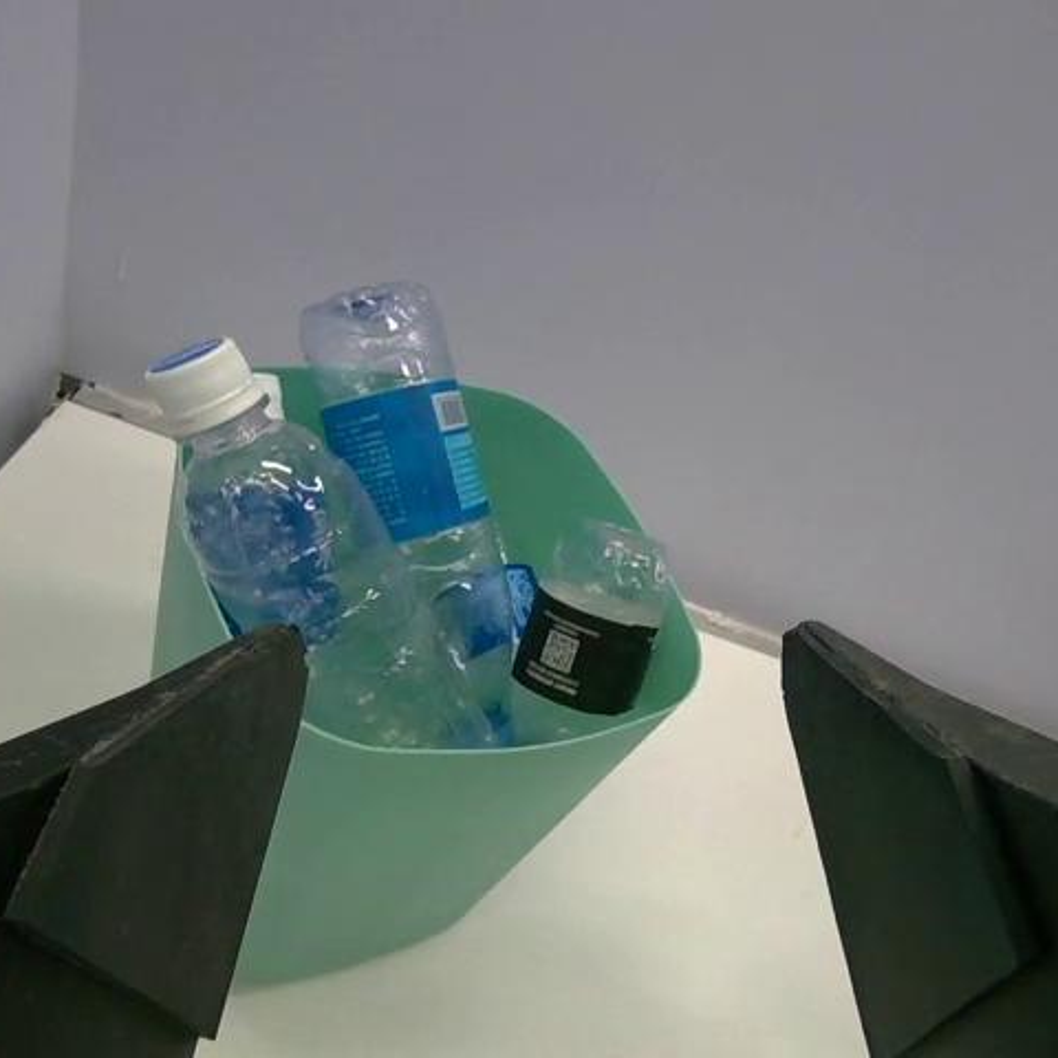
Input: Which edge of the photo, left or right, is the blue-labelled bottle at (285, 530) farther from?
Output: right
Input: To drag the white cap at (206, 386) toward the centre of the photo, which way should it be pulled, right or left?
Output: right
